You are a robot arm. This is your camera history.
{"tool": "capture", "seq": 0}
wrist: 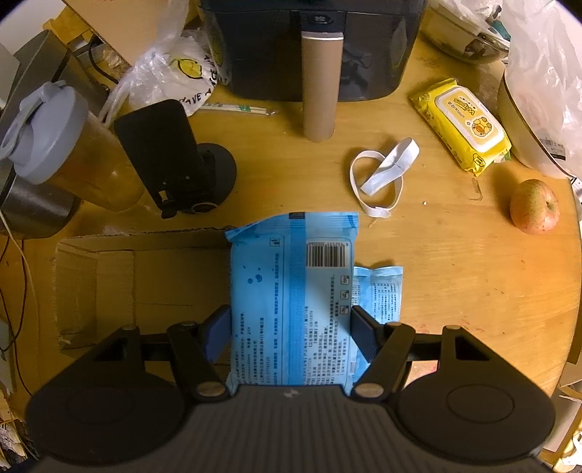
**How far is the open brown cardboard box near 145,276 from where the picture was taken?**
approx. 26.6 cm

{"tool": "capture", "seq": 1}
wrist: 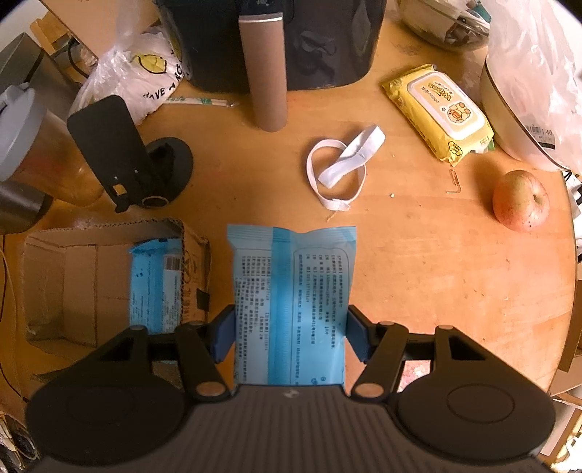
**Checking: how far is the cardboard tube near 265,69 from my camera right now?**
approx. 17.3 cm

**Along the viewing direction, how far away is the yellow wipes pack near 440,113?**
approx. 24.5 cm

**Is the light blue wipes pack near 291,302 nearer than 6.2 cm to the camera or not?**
no

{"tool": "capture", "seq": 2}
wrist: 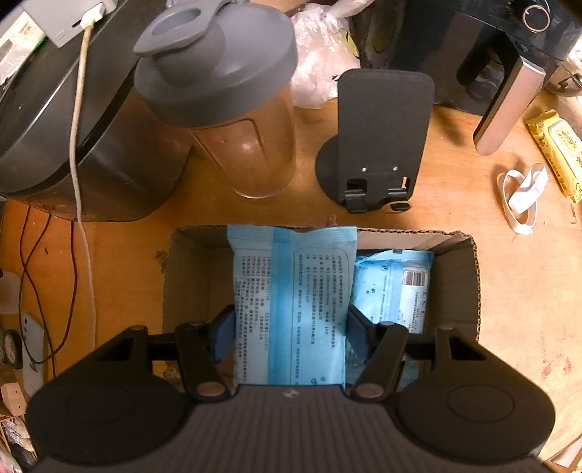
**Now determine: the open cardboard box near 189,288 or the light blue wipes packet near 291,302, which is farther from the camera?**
the open cardboard box

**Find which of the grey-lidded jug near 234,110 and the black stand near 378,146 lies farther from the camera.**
the black stand

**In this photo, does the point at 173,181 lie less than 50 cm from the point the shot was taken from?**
yes

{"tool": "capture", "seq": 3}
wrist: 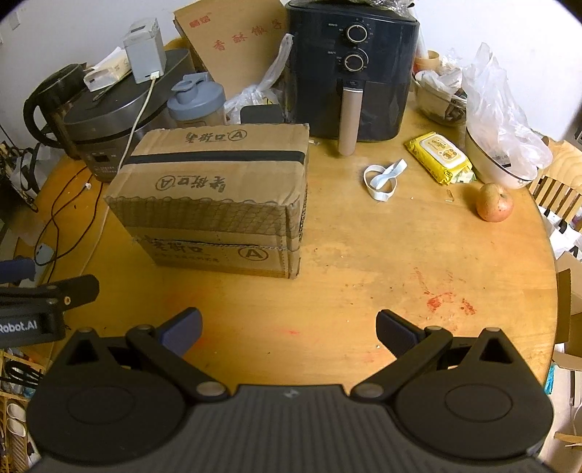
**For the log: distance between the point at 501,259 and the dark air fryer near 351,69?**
approx. 43.0 cm

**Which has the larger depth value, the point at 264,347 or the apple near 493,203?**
the apple near 493,203

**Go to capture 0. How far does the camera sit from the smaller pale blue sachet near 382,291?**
approx. 25.1 cm

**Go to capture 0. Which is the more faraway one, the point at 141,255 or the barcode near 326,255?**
the point at 141,255

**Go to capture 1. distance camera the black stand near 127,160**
approx. 19.5 cm

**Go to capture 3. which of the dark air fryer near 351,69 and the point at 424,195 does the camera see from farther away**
the point at 424,195

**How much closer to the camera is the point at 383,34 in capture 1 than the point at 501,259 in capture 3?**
8.1 cm

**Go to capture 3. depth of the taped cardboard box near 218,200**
approx. 24.1 cm

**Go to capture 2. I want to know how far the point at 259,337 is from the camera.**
approx. 12.0 cm

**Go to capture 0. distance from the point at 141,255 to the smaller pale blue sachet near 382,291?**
approx. 26.1 cm

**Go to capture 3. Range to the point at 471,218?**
approx. 43.6 cm

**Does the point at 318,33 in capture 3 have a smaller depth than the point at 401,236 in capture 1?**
no

